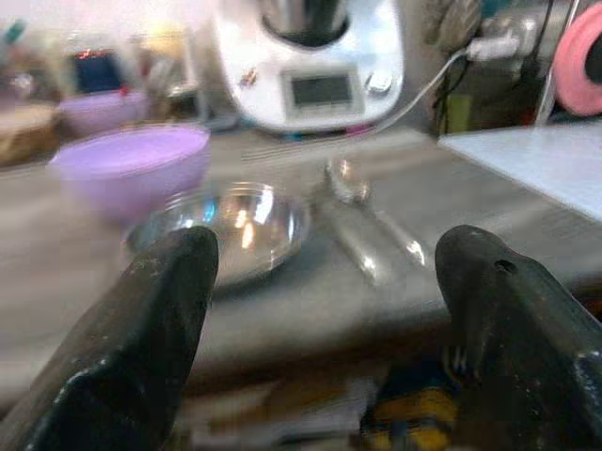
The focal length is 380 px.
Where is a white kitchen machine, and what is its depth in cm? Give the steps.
Location: (306, 65)
Opposite edges: (218, 66), (403, 66)
Apparent size = 403 - 218 = 185 px
True size ~ 29.6 cm
Depth = focal length * true size / apparent size = 380 * 29.6 / 185 = 60.8 cm
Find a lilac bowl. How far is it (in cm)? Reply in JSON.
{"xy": [107, 160], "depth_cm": 40.2}
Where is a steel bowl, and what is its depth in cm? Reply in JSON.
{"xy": [260, 225], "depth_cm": 33.0}
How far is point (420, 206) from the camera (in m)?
0.371
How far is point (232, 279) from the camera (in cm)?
23.9
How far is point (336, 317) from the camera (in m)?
0.242
